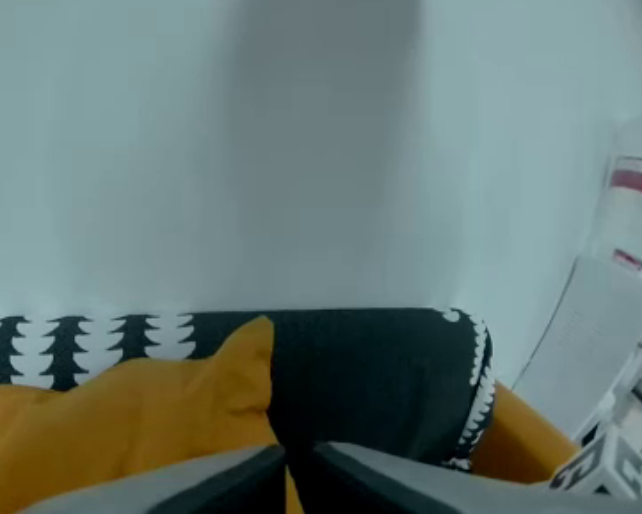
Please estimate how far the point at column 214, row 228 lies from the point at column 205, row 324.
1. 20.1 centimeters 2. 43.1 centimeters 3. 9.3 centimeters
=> 3.
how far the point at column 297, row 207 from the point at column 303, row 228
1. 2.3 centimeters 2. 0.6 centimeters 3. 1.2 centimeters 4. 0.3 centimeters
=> 1.
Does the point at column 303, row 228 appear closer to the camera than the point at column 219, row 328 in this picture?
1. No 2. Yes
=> 1.
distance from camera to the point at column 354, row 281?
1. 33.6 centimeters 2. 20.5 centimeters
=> 1.
